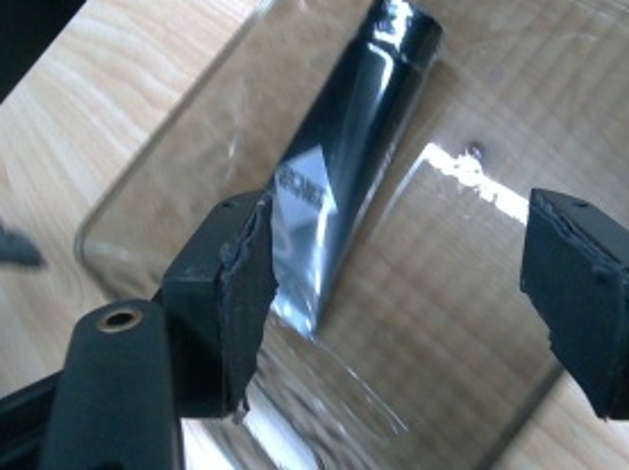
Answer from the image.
The width across the black tube at pixel [328, 175] works out to 0.042 m.
Lengthwise, the black tube at pixel [328, 175] comes in at around 0.139 m.
The black tube at pixel [328, 175] appears at a camera distance of 0.211 m.
